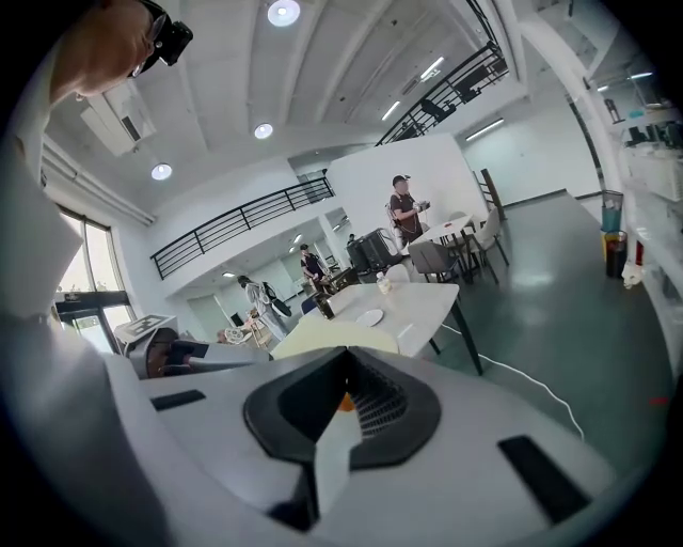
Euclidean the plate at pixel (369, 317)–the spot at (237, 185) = 5.38 metres.
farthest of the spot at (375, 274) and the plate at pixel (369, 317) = The spot at (375, 274).
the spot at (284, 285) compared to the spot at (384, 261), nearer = The spot at (384, 261).
